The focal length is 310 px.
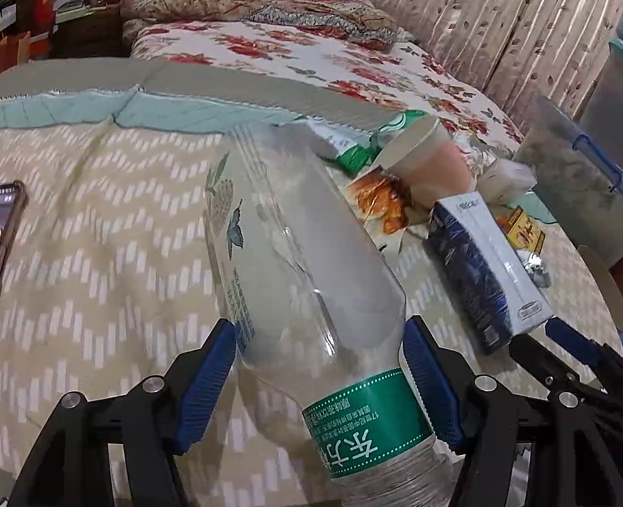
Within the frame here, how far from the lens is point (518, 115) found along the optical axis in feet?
3.601

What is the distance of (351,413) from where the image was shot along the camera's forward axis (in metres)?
0.085

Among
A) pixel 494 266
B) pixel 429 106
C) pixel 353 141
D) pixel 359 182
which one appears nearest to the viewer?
pixel 494 266

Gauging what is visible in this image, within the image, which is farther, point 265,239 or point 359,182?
point 359,182

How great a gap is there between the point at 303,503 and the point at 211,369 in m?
0.087

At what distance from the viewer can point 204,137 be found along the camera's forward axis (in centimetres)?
24.8

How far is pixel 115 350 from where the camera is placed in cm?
12.3

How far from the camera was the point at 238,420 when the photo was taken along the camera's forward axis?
125 mm

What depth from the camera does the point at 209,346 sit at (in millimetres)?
93

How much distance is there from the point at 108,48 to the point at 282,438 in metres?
1.809

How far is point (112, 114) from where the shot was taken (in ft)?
0.720

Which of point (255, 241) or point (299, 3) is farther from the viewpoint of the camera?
point (299, 3)

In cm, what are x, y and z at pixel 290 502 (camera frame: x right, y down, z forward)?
(-1.1, 11.5, 10.7)

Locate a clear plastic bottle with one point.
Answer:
[299, 253]

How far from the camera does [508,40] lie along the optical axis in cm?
97.3

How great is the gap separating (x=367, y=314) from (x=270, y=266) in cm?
3.9

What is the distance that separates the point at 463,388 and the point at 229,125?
0.950ft

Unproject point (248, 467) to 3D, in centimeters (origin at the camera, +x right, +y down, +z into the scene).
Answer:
(-2.9, 9.7, 11.3)
